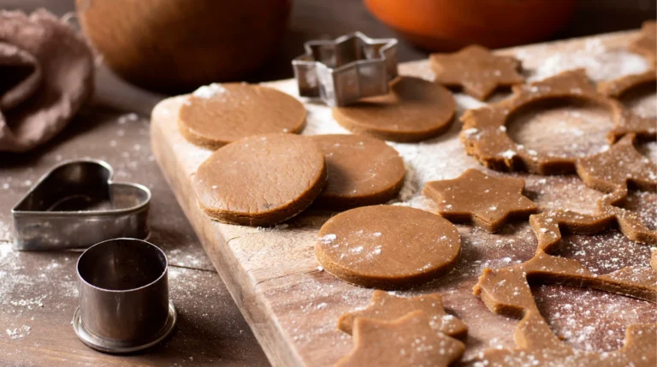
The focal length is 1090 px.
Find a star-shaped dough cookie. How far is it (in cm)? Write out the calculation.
Location: (405, 307)
Opposite edges: (341, 316), (466, 326)
Apparent span = sqrt((466 - 341)^2 + (326 - 316)^2) = 125 px
Physical span: about 4.9 cm
Depth = focal length * physical span / apparent span = 1090 * 4.9 / 125 = 42.7 cm
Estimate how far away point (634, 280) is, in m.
0.449
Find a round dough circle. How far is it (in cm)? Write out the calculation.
Location: (387, 246)
Opposite edges: (315, 246), (460, 245)
Apparent span = sqrt((460 - 315)^2 + (246 - 245)^2) = 145 px
Physical span: about 6.1 cm
Depth = focal length * physical span / apparent span = 1090 * 6.1 / 145 = 45.9 cm
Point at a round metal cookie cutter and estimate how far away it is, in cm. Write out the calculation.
Location: (123, 296)
Opposite edges: (121, 352), (125, 238)
Apparent span = sqrt((125 - 121)^2 + (352 - 238)^2) = 114 px
Physical span: about 4.8 cm
Depth = focal length * physical span / apparent span = 1090 * 4.8 / 114 = 45.9 cm
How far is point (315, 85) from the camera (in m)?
0.572
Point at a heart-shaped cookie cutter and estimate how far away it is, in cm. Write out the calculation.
Location: (79, 209)
Opposite edges: (13, 217), (150, 198)
Apparent span = sqrt((150 - 13)^2 + (217 - 198)^2) = 138 px
Physical span: about 6.5 cm
Depth = focal length * physical span / apparent span = 1090 * 6.5 / 138 = 51.3 cm
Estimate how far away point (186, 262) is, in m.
0.510
